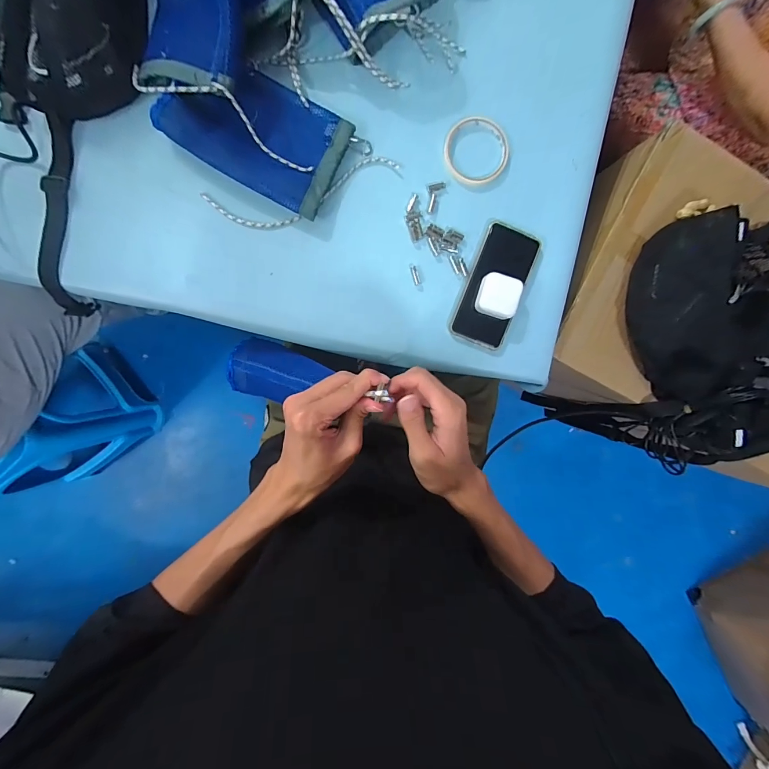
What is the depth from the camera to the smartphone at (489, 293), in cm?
49.6
